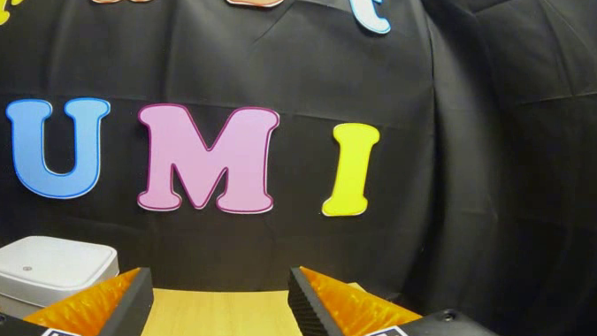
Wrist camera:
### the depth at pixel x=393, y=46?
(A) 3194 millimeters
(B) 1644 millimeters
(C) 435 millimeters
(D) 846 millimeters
D

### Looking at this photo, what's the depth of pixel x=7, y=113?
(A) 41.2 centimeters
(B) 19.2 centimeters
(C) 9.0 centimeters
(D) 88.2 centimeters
A

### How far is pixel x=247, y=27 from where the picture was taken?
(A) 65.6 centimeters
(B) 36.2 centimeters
A

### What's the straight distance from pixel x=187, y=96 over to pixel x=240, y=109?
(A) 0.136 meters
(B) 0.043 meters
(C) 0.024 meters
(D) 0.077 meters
A

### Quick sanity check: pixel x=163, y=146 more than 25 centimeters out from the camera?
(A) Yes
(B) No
A

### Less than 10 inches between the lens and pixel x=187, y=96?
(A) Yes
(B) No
B

